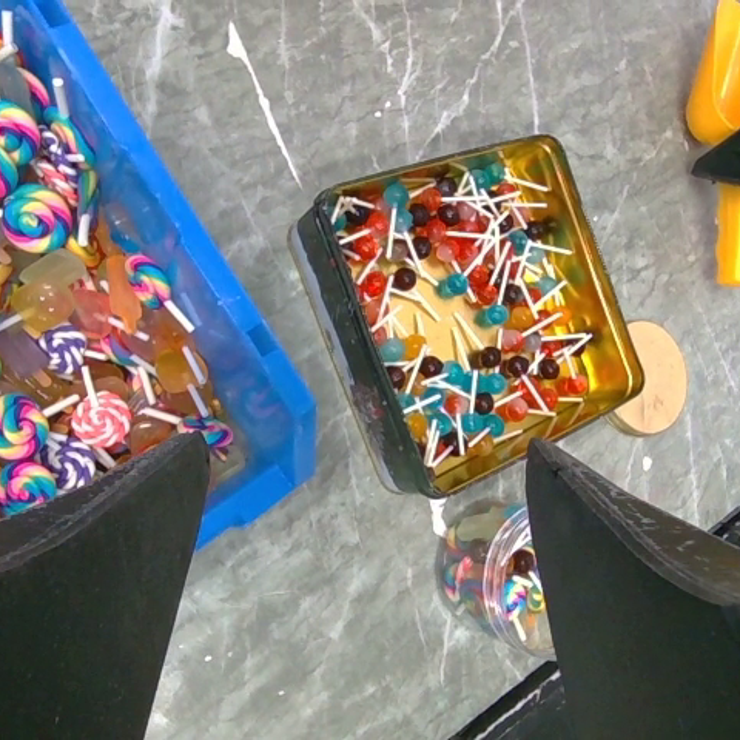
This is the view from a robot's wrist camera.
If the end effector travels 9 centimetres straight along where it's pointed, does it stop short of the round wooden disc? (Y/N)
Y

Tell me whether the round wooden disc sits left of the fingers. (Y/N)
N

